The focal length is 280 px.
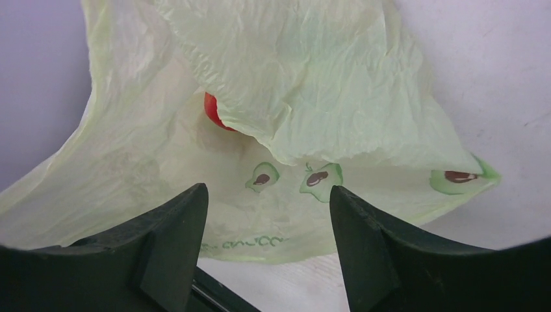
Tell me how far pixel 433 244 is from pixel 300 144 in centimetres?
11.9

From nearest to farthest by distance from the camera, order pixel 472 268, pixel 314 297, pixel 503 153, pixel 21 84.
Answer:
pixel 472 268 < pixel 503 153 < pixel 314 297 < pixel 21 84

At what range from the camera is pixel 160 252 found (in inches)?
3.42

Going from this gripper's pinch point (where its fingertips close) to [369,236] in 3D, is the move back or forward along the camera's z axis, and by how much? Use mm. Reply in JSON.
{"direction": "back", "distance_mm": 60}

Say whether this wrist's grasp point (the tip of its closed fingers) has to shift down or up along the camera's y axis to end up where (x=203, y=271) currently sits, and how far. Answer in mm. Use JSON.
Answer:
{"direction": "down", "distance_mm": 143}

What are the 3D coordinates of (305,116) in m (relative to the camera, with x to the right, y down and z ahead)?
(0.021, -0.027, 0.191)

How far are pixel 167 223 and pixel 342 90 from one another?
0.495 feet

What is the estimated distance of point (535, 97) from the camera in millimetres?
256

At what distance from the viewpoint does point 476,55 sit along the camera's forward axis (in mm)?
283

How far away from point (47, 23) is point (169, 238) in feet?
2.180

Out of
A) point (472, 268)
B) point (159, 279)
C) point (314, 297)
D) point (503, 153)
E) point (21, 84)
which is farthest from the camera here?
point (21, 84)

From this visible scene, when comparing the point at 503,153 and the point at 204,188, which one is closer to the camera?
the point at 204,188

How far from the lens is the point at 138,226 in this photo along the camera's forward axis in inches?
3.46

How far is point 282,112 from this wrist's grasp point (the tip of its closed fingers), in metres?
0.065

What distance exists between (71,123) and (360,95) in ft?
2.194

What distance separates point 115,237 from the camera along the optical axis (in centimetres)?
7.8

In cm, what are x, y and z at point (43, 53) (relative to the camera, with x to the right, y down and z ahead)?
(-45.2, -20.1, 54.8)

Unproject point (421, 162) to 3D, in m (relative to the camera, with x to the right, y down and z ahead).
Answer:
(0.099, 0.005, 0.188)

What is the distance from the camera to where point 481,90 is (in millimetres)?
277

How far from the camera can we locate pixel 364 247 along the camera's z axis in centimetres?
9.5

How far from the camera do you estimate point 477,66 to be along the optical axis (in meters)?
0.282

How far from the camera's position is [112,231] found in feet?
0.276

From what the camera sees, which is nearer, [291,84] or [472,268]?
[472,268]

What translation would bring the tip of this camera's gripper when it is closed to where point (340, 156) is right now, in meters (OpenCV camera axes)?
(0.046, -0.018, 0.032)

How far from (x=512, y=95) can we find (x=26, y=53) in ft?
2.477

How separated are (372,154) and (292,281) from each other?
21.5 cm

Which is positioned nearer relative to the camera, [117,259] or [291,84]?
[117,259]
